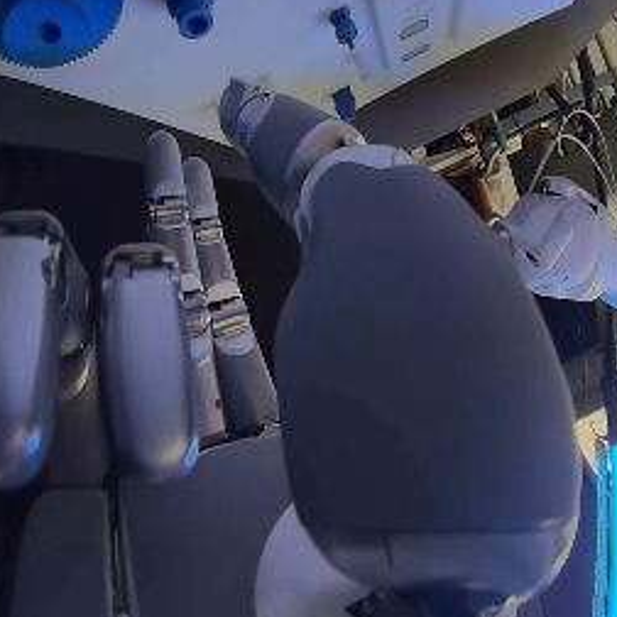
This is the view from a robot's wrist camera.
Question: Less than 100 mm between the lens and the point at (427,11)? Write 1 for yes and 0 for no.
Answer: 0

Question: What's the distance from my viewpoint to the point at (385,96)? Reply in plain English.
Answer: Its depth is about 340 mm.

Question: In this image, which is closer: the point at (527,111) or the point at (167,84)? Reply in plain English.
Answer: The point at (167,84) is nearer.

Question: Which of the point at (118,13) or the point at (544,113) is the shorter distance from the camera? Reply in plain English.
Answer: The point at (118,13) is nearer.

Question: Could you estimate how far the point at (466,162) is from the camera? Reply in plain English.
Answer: About 1516 mm from the camera.

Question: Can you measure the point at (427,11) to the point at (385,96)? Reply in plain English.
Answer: Somewhere around 152 mm.

